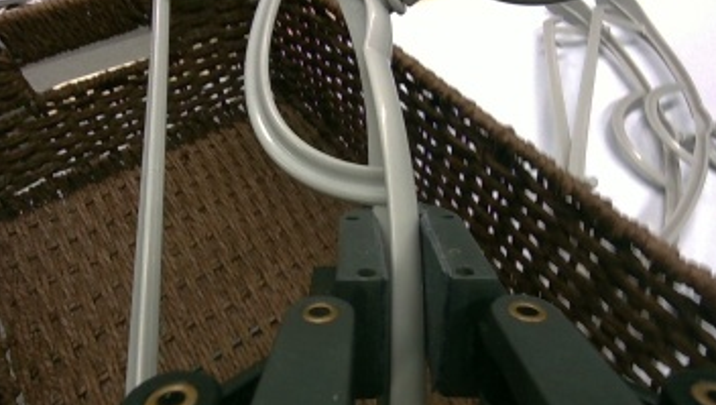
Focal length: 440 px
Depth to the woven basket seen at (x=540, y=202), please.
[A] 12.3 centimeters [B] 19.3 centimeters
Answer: [B] 19.3 centimeters
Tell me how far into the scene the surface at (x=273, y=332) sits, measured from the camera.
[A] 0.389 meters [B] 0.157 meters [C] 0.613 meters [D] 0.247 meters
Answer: [D] 0.247 meters
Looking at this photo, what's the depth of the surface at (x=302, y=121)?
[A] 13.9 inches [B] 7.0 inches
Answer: [A] 13.9 inches
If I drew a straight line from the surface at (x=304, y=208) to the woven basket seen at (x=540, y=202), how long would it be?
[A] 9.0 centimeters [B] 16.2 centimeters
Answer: [B] 16.2 centimeters
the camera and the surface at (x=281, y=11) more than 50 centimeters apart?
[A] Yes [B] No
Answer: [B] No
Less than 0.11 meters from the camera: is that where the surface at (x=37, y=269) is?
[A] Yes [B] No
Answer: [B] No
